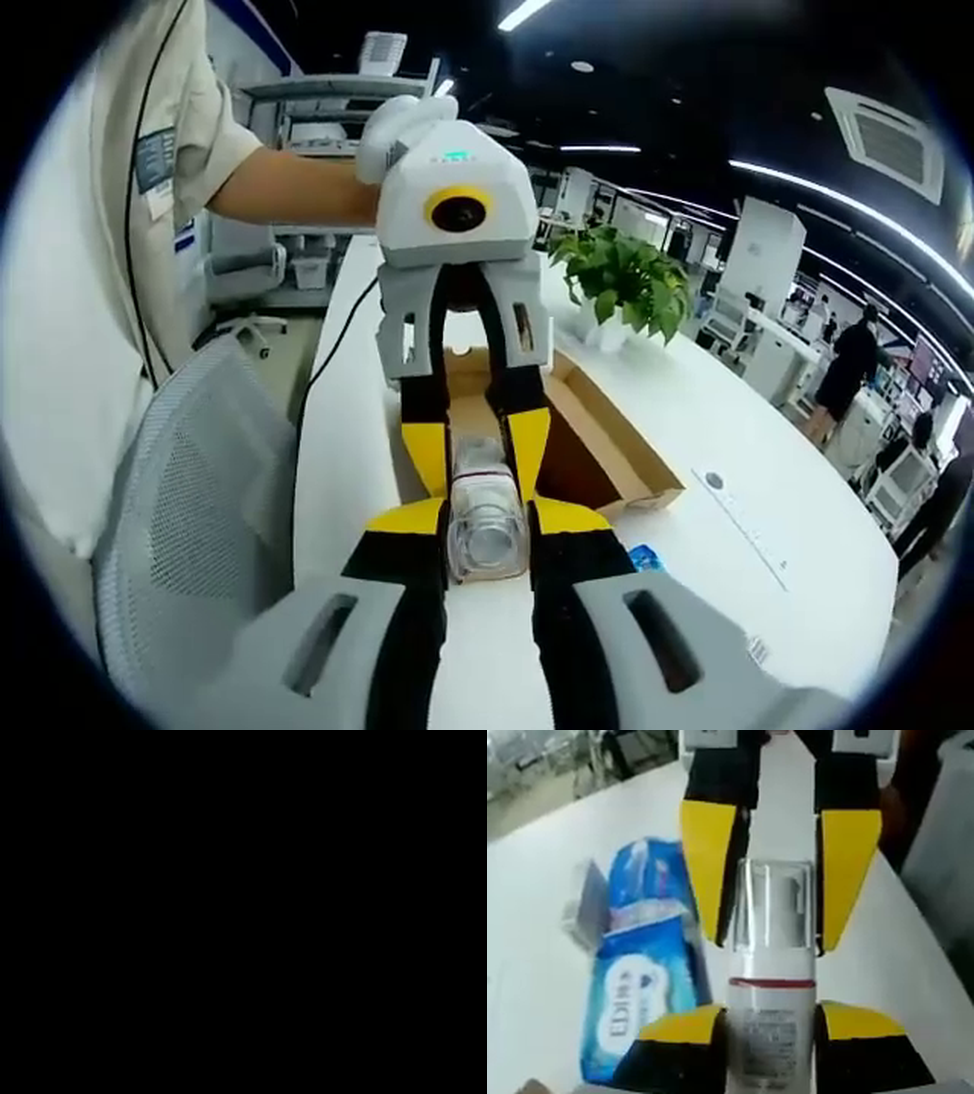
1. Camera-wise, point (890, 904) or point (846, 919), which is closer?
Going with point (846, 919).
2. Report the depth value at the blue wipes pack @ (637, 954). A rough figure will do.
Looks like 359 millimeters.
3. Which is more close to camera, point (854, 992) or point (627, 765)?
Point (854, 992), I think.
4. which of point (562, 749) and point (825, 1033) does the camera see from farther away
The more distant is point (562, 749).
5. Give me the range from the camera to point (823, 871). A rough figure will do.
107 millimeters.
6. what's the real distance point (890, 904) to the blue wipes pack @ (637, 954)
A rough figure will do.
I get 268 millimeters.
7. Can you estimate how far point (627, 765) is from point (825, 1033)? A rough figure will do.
That's roughly 1048 millimeters.
